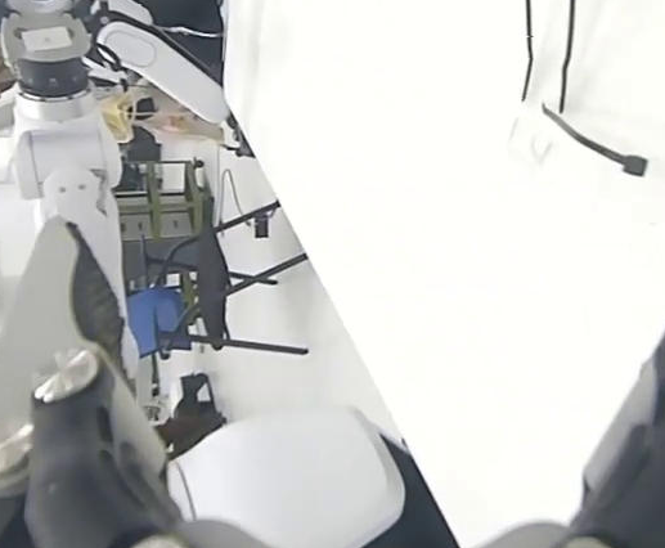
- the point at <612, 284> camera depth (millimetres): 199
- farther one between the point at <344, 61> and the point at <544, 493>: point at <344, 61>
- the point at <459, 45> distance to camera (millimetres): 270
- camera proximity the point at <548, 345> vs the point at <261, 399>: point at <548, 345>
